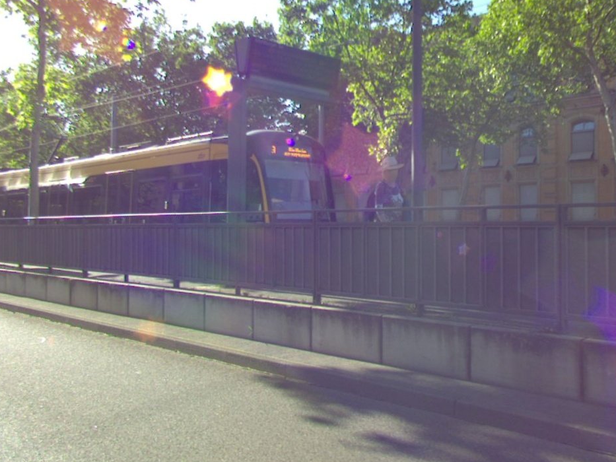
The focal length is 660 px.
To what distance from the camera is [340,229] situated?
664cm

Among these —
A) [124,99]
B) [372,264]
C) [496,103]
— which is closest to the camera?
[372,264]

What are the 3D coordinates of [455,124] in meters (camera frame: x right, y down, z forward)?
(7.63, -5.35, 33.15)

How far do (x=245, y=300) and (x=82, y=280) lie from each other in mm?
5406

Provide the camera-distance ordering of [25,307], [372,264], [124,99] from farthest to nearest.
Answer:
1. [124,99]
2. [25,307]
3. [372,264]

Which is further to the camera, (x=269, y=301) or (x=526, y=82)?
(x=526, y=82)

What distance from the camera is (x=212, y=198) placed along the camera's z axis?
1527cm

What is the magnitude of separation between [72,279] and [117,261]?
2539 millimetres

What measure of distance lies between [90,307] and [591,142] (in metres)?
37.7

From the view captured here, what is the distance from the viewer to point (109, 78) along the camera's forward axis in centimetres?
5218

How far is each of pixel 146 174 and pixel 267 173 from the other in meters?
4.11

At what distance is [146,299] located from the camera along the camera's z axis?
9.26m

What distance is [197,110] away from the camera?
50.8 metres

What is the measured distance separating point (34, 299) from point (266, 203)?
5.48 meters

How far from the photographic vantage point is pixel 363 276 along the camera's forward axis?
639 centimetres

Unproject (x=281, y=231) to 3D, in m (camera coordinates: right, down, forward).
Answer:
(-0.27, 0.00, 7.32)

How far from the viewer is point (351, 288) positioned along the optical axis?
6511 millimetres

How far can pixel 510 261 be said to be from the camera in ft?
16.8

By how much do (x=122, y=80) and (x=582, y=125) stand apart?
114 feet

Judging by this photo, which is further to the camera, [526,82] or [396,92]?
[526,82]

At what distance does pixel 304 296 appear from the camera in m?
7.01

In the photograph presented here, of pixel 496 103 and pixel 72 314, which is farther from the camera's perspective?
pixel 496 103

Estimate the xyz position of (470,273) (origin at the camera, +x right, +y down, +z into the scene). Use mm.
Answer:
(1370, 353, 5425)
